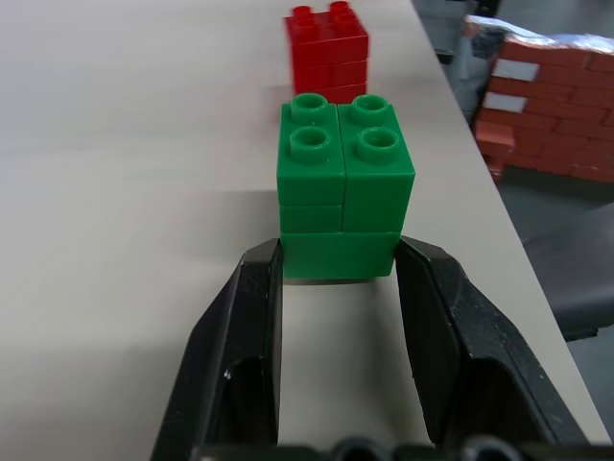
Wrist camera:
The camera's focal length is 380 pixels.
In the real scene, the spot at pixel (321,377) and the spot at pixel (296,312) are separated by 0.7 inches, point to point.
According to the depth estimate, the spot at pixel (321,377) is 3.5 inches from the camera.
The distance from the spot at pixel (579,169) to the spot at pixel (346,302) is 50.3 inches.
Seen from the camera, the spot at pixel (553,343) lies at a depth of 3.6 inches.
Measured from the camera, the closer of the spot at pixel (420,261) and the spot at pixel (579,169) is the spot at pixel (420,261).
